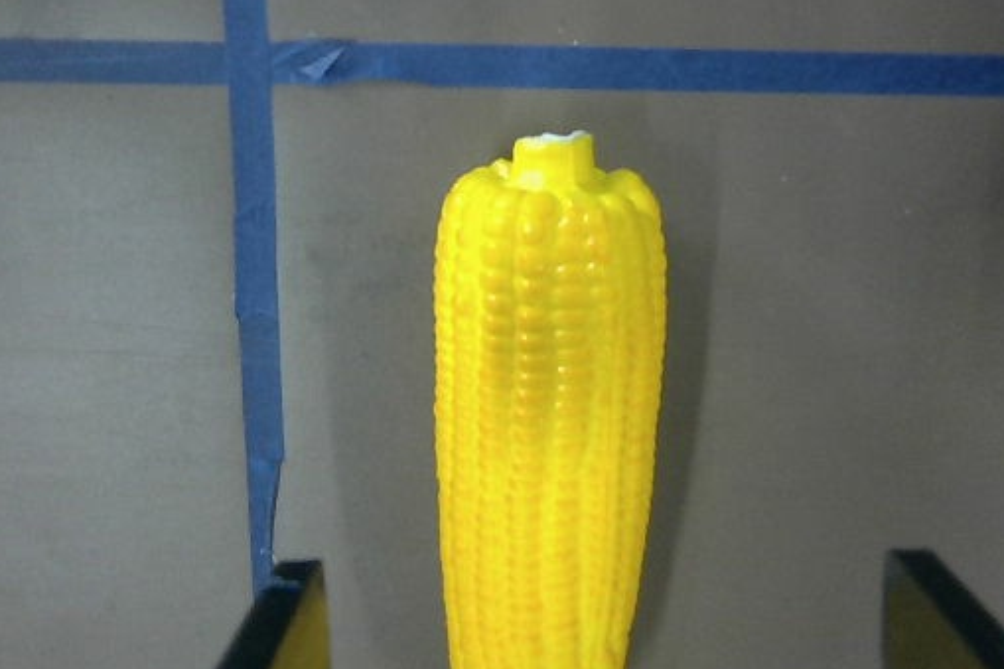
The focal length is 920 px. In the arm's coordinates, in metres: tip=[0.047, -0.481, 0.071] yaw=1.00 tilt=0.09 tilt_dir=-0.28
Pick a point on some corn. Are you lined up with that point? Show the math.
Corn: pixel (551, 263)
Going straight down, the gripper lands at: (584, 493)
Gap right in the picture ≈ -0.007 m
Gap up in the picture ≈ 0.049 m
Picture right, in the arm's axes = (cos(yaw), sin(yaw)) = (cos(1.00), sin(1.00)) = (0.540, 0.841)
Picture up, in the arm's axes = (-sin(yaw), cos(yaw)) = (-0.841, 0.540)
Move = gap right × picture right + gap up × picture up = -0.007 × (0.540, 0.841) + 0.049 × (-0.841, 0.540) = (-0.045, 0.021) m
Target = tip + move = (0.047, -0.481) + (-0.045, 0.021) = (0.002, -0.460) m
Length of the move = √((-0.045)² + 0.021²) = 0.050 m
Lined up (within 0.02 m)? 0.050 ≥ 0.02, so no
